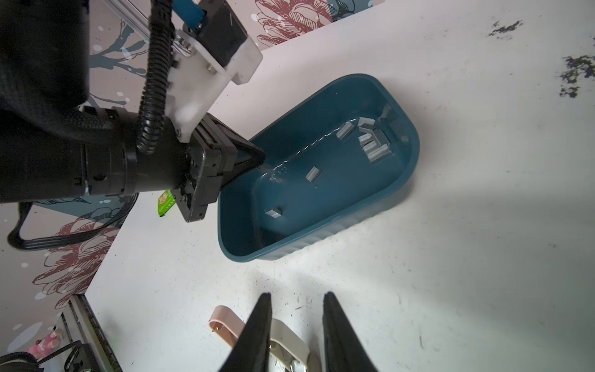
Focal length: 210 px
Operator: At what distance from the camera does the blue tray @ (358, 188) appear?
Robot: 0.258 m
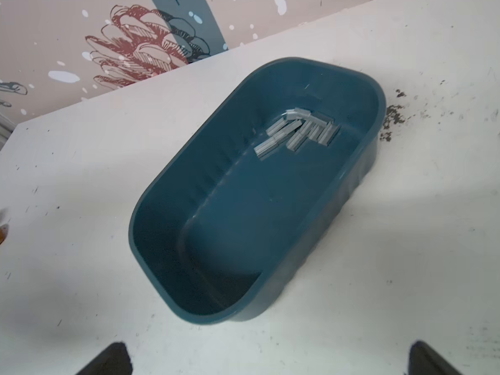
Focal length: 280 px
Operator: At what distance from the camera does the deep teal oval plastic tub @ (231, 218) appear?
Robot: 0.309 m
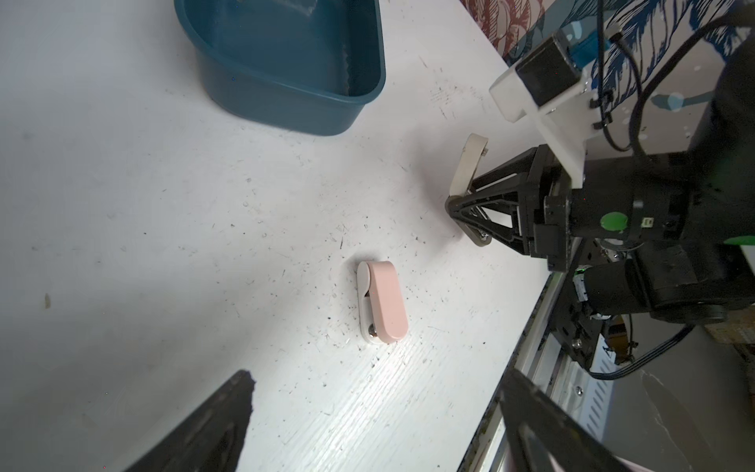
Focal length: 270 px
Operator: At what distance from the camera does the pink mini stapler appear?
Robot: 0.201 m
